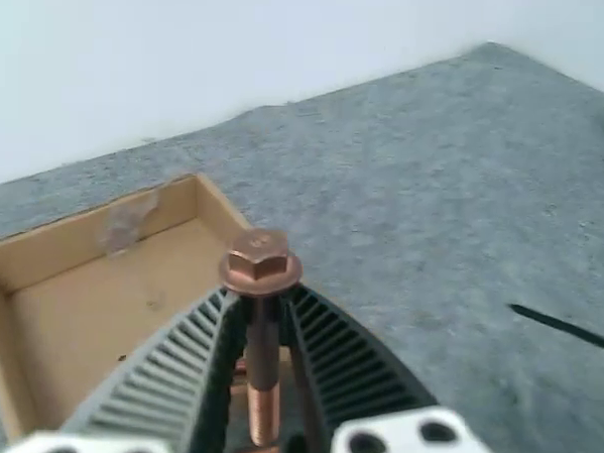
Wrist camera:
In this photo, of the bolt at [260, 265] and pixel [117, 416], the more distant one is the bolt at [260, 265].
The camera is separated from pixel [373, 13] by 532mm.
Of pixel [6, 83] and pixel [197, 118], the one in front from the camera's view is pixel [6, 83].
Pixel [305, 377] has a depth from the camera of 95mm.
Pixel [407, 255] has a depth from the camera of 365mm.
Seen from the camera, pixel [337, 179] lies at a depth of 431mm.
